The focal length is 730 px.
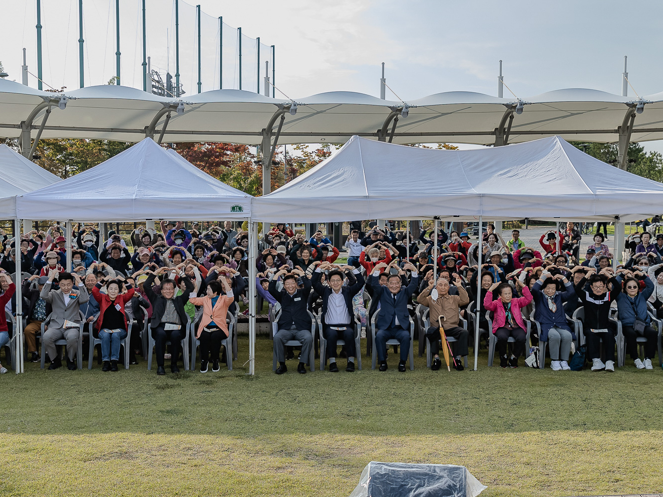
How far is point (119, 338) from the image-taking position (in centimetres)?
812

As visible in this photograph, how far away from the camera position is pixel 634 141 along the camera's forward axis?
20.4 meters

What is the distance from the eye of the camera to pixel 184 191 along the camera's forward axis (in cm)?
837

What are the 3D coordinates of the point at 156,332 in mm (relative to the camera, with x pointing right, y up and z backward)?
(-1962, -940, -7991)

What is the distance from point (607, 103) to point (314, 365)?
10600mm

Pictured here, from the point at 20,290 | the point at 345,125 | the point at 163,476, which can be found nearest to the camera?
the point at 163,476

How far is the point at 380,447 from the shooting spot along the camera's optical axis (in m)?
5.49

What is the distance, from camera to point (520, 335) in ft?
28.0

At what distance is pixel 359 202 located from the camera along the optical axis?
8294mm

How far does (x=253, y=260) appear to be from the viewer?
7924 millimetres

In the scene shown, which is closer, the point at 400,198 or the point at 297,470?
the point at 297,470

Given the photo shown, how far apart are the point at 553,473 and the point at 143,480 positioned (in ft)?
8.93

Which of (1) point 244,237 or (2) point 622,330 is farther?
(1) point 244,237

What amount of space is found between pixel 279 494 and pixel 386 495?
1362 millimetres

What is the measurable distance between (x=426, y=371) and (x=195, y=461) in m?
3.78

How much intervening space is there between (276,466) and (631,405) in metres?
3.61

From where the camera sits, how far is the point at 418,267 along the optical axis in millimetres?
12467

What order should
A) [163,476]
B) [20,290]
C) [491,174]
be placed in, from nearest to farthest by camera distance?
[163,476] → [20,290] → [491,174]

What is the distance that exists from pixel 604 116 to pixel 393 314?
11.8m

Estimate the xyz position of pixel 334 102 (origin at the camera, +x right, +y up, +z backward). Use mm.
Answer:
(44, 3201, -15957)

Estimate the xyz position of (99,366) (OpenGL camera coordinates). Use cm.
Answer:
(-269, -137, -822)

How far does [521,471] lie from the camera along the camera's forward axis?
16.5 ft

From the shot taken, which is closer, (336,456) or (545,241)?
(336,456)
